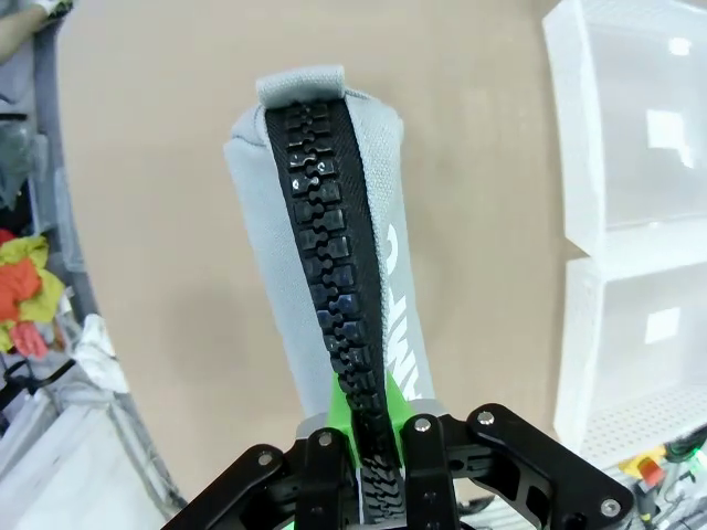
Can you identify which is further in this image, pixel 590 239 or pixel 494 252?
pixel 494 252

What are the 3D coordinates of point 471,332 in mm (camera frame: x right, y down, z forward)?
(103, 55, 345)

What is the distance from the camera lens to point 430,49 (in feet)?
0.89

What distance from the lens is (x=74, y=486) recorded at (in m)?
1.03

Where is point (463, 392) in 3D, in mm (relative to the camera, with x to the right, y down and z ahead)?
(104, 117, 365)

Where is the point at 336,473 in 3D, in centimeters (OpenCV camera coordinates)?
(-0.5, 5.3, 9.5)

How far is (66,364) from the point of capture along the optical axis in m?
1.29

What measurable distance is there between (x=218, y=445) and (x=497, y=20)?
48.1 cm

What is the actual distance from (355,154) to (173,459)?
0.43 m

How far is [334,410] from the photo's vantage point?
0.12 meters

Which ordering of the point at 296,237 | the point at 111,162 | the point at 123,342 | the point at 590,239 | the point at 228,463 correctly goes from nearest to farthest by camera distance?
1. the point at 296,237
2. the point at 590,239
3. the point at 111,162
4. the point at 123,342
5. the point at 228,463

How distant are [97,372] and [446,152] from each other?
1.53 meters

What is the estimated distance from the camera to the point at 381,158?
12.0 centimetres

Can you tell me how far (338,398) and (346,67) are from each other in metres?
0.25

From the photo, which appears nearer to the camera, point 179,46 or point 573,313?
point 179,46

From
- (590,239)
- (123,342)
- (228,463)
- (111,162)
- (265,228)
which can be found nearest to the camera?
(265,228)

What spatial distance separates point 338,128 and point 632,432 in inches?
17.11

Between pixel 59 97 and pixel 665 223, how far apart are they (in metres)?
0.59

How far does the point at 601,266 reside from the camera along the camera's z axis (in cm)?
25.0

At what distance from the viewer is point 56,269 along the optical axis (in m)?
1.20

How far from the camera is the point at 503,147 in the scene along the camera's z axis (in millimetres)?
296

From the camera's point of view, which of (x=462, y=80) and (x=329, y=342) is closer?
(x=329, y=342)

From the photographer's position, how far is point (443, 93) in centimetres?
28.3
